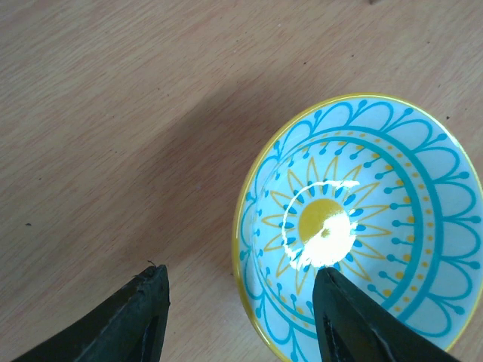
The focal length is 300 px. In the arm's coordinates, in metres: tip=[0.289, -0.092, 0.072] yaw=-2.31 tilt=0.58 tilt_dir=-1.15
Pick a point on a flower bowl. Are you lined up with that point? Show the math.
Flower bowl: at (363, 188)
Spot straight below the gripper: (233, 275)
Gap right in the image: about 0.084 m
Gap up in the image: about 0.035 m
Image right, in the arm's axes = (cos(yaw), sin(yaw)) = (cos(-2.31), sin(-2.31)) = (-0.674, -0.739)
Image up, in the arm's axes = (-sin(yaw), cos(yaw)) = (0.739, -0.674)
Move = gap right * image right + gap up * image up = 0.084 * (-0.674, -0.739) + 0.035 * (0.739, -0.674) = (-0.031, -0.086) m
Goal = tip + move = (0.289, -0.092) + (-0.031, -0.086) = (0.258, -0.178) m
Length of the move = sqrt((-0.031)^2 + (-0.086)^2) = 0.091 m
Lined up (within 0.02 m)? 0.091 >= 0.02, so no
